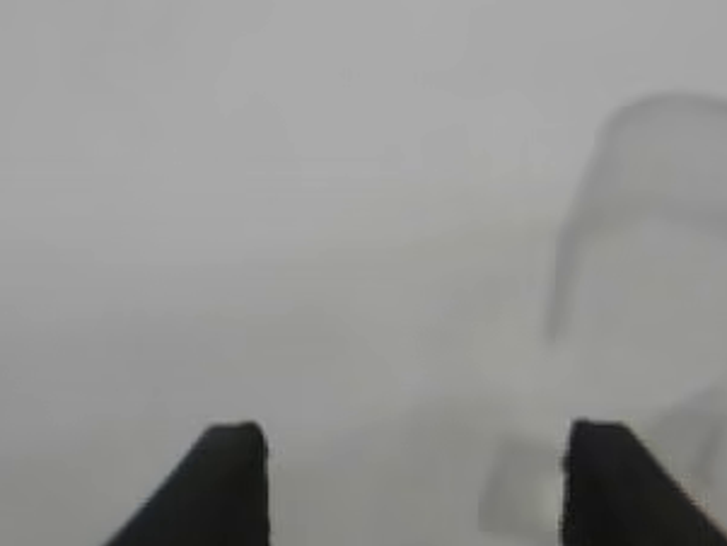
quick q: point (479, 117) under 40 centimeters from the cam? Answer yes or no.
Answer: Yes
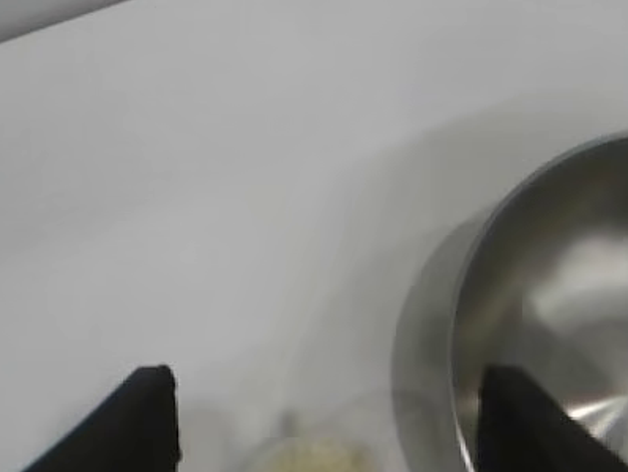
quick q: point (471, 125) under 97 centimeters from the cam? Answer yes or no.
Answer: Yes
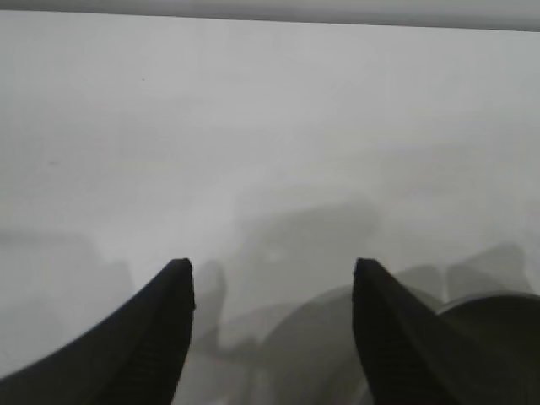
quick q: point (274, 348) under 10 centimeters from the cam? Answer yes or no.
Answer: No
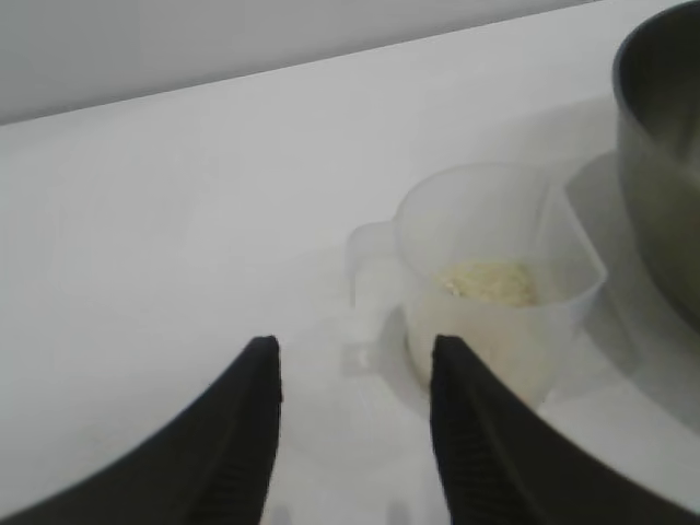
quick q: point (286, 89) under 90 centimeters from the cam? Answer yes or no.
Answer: Yes
